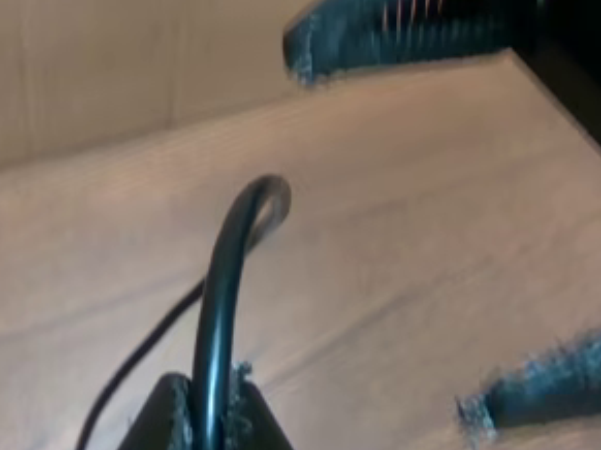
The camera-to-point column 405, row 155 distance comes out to 75.0 cm.
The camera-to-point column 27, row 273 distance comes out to 56.1 cm.
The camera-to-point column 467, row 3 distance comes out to 19.1 cm.
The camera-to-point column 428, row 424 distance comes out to 58.4 cm.
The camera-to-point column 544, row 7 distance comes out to 20.3 cm.
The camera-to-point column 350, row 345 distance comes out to 60.5 cm.
